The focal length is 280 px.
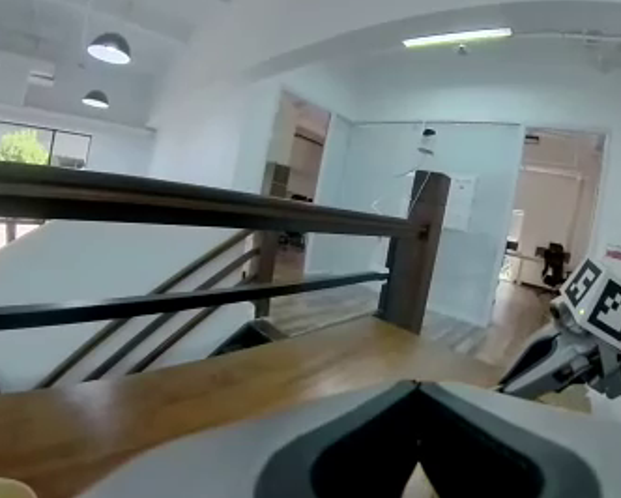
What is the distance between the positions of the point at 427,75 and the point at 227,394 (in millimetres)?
3722

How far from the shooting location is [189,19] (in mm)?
3560

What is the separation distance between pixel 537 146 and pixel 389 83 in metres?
2.756

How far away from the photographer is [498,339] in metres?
2.327

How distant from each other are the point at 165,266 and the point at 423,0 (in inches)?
89.19

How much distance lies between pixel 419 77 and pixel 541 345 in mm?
3688

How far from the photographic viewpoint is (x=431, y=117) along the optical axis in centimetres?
292.7

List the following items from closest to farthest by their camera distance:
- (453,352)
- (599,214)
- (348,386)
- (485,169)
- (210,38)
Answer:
(348,386) < (453,352) < (599,214) < (485,169) < (210,38)

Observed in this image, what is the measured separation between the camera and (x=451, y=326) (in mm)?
2671

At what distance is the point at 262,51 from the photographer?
7.828ft

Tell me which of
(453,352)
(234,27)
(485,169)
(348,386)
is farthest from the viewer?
(234,27)

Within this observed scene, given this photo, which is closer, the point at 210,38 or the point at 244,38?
the point at 244,38

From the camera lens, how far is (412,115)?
3.102 meters

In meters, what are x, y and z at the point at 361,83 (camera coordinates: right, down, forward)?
(0.596, -2.348, 3.621)

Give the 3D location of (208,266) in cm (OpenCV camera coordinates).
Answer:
(-74.4, 12.8, 214.3)

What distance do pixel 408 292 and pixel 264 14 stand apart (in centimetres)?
296.5

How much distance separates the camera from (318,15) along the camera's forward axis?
181.1 cm

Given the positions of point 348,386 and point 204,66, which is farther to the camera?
point 204,66

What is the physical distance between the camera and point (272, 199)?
2.377 feet

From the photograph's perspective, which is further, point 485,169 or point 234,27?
point 234,27

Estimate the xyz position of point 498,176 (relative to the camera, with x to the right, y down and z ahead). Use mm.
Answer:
(1953, -796, 2476)

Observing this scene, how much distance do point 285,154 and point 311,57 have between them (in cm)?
181.3

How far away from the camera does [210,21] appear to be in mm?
3535
